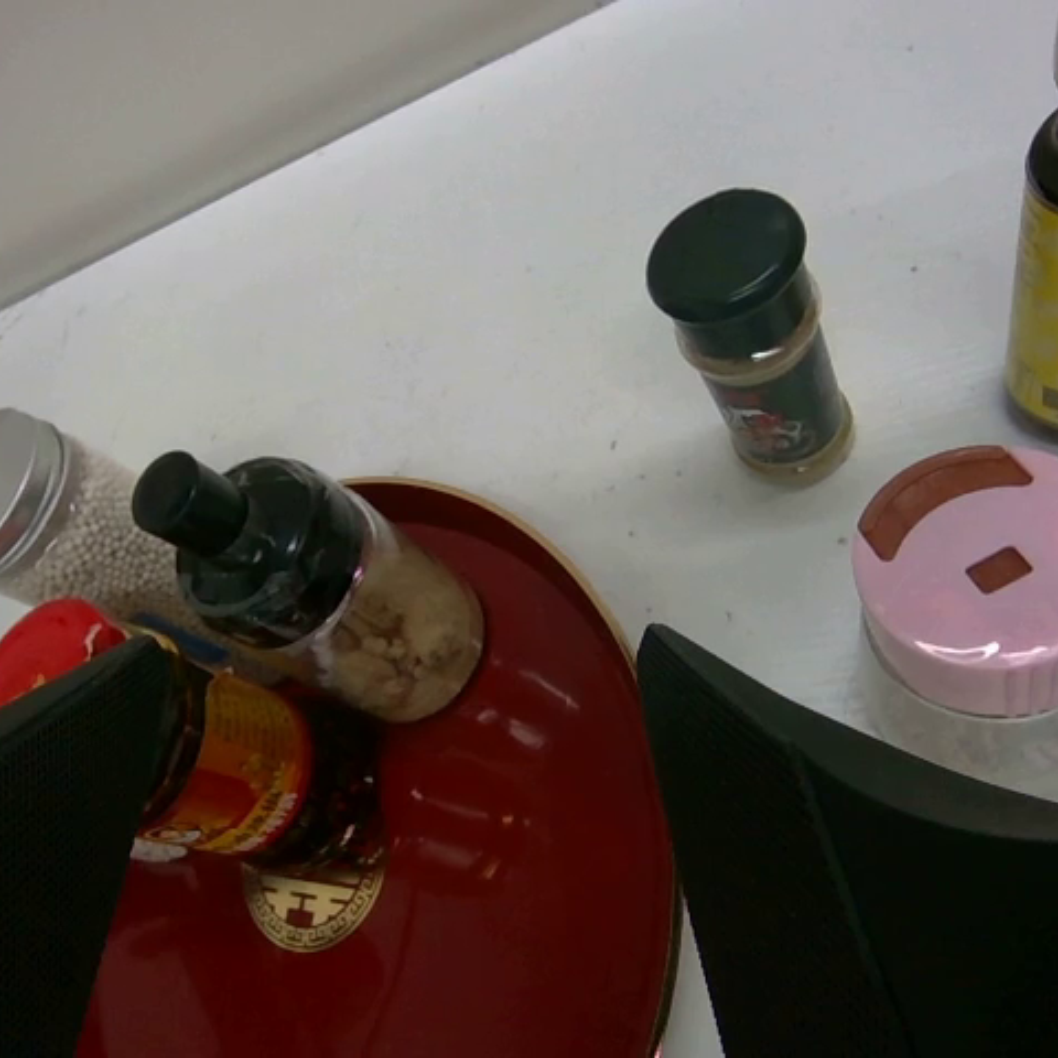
is the black-capped jar at pixel (750,331) thinner than 2 centimetres across
Answer yes or no. -> no
Which is nearer in depth, the pink-capped jar at pixel (997,585) or the black-capped jar at pixel (750,331)? -> pink-capped jar
how far between the pink-capped jar at pixel (997,585) and the black-capped jar at pixel (750,331)
I need it in centimeters. -> 9.6
